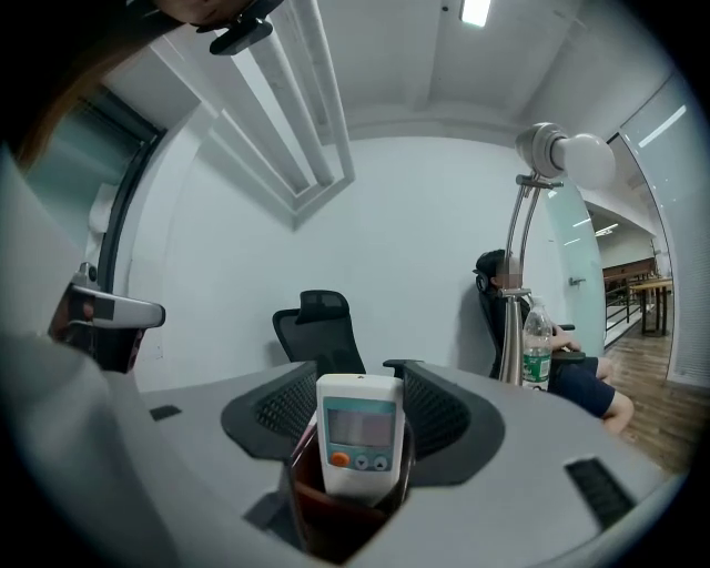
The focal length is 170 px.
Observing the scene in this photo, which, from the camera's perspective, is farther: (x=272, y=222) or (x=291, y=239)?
(x=291, y=239)

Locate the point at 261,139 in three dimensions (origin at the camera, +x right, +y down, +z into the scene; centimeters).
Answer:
(-63.1, -91.4, 78.2)

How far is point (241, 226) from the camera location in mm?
741

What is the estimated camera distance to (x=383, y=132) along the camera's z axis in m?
1.466

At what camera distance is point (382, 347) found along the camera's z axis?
42.93 inches

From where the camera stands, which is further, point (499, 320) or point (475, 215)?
point (475, 215)

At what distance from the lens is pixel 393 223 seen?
46.82 inches

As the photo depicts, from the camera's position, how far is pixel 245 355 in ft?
2.320

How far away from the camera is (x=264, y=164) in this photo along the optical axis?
88.5 cm

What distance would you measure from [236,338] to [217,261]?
0.369 meters

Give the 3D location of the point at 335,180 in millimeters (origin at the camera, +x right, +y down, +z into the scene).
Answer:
(-212, -880, 1305)

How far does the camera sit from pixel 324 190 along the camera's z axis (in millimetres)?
1303

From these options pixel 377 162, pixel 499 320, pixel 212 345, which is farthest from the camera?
pixel 377 162

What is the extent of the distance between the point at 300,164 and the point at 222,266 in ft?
3.183

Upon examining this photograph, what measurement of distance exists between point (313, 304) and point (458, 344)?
99.3 centimetres

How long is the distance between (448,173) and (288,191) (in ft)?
4.448

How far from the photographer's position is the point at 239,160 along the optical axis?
2.197ft

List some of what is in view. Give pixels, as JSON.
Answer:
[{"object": "remote control", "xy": [357, 438]}]
